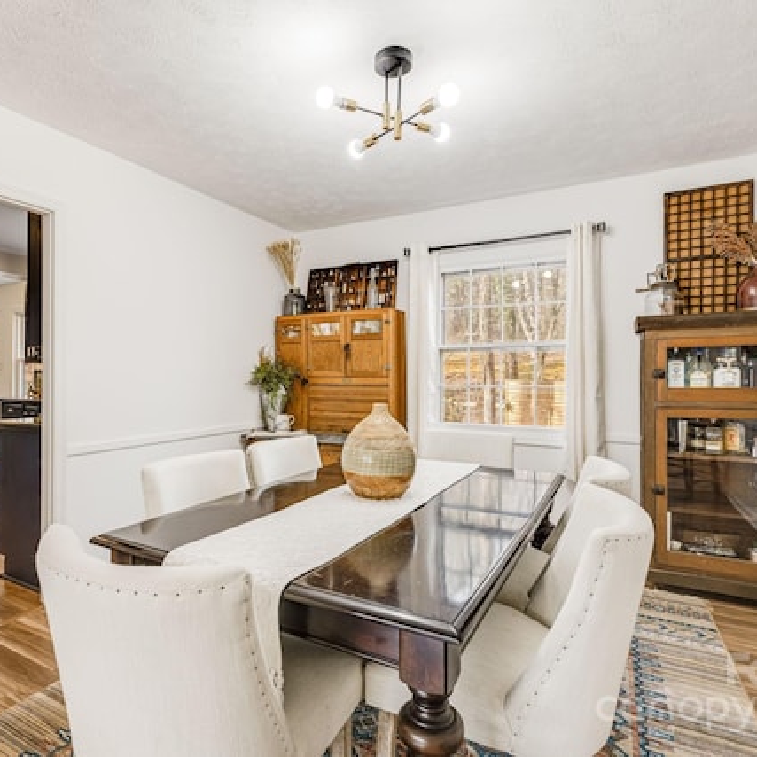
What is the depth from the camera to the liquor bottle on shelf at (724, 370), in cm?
288.5
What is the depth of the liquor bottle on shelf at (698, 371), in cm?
293.0
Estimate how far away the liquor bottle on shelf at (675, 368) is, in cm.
297.1
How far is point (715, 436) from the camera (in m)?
2.94
